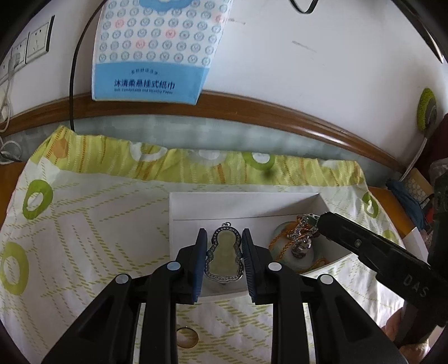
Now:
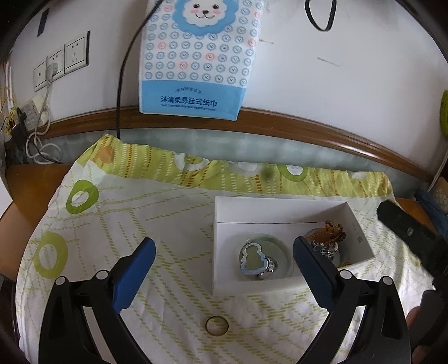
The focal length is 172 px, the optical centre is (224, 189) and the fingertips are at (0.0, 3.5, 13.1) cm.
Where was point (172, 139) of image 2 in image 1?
[129, 127]
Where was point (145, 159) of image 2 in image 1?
[100, 151]
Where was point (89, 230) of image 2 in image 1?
[45, 236]
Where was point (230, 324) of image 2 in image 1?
[200, 335]
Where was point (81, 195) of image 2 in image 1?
[36, 197]
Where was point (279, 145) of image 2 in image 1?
[243, 131]
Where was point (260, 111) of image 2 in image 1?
[223, 94]
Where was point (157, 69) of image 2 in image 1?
[111, 50]
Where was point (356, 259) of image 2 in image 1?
[332, 256]
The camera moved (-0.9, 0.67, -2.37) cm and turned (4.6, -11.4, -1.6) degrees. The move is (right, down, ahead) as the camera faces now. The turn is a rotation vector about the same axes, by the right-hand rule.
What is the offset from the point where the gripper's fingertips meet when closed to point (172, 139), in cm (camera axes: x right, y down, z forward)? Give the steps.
Match in image 1: (129, 127)
Lens distortion: too large to triangulate
Estimated depth ~ 30.4 cm
Right of the camera ~ -9.8 cm
Down from the camera ~ -9.5 cm
From the fingertips = (right, down, depth) - fingertips = (-9.8, -9.5, 30.4) - (0.0, 3.5, 13.1) = (-9.8, -13.0, 17.3) cm
Would closing now pinch that exact spot? no
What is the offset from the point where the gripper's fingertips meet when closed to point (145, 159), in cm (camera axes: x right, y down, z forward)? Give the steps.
Match in image 1: (100, 151)
Lens distortion: too large to triangulate
Estimated depth ~ 27.9 cm
Right of the camera ~ -13.9 cm
Down from the camera ~ -5.4 cm
From the fingertips = (right, down, depth) - fingertips = (-13.9, -5.4, 27.9) - (0.0, 3.5, 13.1) = (-13.9, -8.9, 14.8) cm
Would closing now pinch that exact spot? no
